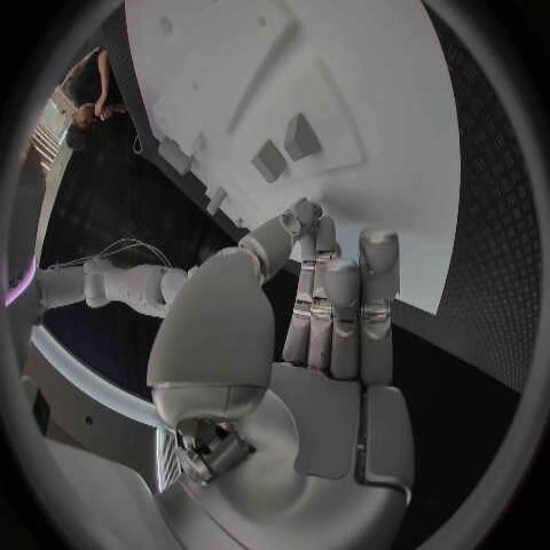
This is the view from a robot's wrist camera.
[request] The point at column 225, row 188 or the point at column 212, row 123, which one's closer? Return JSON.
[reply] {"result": "point at column 212, row 123"}
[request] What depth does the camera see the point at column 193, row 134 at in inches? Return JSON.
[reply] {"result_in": 5.4}
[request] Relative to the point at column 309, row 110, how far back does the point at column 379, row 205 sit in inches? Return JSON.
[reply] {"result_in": 1.1}
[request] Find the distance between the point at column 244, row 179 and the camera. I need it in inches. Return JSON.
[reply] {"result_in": 6.9}
